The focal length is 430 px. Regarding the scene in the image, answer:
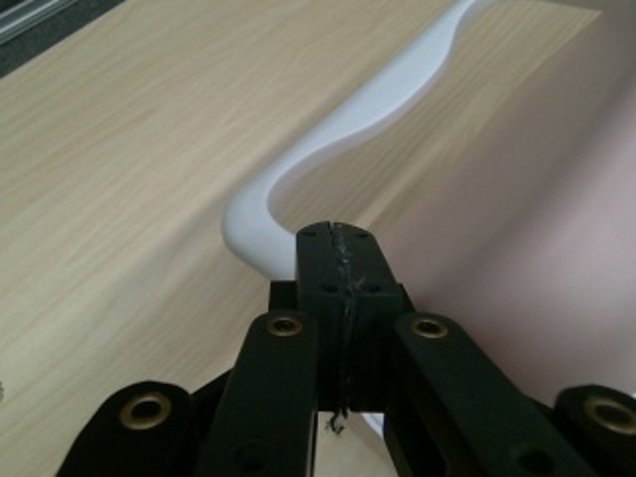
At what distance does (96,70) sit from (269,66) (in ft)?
0.52

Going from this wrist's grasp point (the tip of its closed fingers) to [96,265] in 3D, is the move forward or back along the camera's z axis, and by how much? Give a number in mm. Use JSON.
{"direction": "forward", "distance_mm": 214}

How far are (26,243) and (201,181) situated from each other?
144mm

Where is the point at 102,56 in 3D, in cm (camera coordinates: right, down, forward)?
(-20.1, -16.9, 38.9)

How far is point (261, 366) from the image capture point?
0.06 metres

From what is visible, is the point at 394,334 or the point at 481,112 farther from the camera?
the point at 481,112

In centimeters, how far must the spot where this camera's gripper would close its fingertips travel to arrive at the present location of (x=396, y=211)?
28.1

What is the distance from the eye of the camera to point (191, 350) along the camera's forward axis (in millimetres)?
320

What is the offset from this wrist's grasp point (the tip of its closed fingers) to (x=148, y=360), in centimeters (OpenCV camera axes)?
(-12.9, 8.3, 19.9)

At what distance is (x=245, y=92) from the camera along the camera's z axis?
15.77 inches

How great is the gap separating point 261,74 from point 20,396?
332 millimetres

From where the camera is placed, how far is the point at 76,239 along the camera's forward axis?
0.33 m

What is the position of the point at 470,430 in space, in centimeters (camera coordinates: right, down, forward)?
(1.8, 2.3, 5.2)

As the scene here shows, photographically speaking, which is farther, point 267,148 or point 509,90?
point 509,90

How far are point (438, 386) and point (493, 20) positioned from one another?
52.1cm

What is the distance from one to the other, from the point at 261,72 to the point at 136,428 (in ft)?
1.32

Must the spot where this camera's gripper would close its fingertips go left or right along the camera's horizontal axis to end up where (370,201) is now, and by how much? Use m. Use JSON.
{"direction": "right", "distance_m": 0.042}

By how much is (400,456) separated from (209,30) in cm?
43.6

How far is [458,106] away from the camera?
0.43 metres

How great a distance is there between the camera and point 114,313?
319 millimetres

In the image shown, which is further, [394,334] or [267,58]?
[267,58]

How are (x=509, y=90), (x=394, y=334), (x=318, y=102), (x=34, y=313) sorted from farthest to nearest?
(x=509, y=90), (x=318, y=102), (x=34, y=313), (x=394, y=334)

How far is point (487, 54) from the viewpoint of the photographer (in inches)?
18.12

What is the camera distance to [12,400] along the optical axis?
289 millimetres

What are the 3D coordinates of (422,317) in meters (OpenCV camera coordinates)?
(0.018, 0.014, 0.076)

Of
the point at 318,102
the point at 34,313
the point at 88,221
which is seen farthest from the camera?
the point at 318,102

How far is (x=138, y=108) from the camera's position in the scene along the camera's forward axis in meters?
0.38
